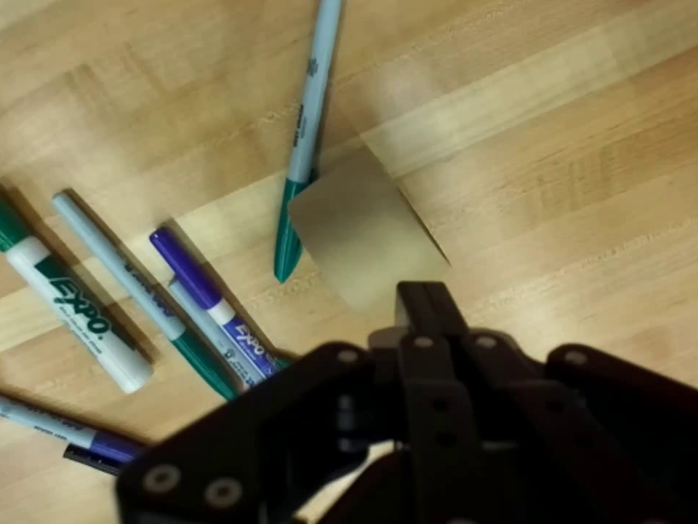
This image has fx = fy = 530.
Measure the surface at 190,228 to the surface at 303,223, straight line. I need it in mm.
81 mm.
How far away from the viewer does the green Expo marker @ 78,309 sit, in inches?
10.2 in.
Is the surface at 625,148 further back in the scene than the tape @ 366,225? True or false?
True.
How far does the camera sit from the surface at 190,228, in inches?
10.4 in.
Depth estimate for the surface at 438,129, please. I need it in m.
0.251 m.
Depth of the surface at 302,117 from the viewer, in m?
0.238 m.
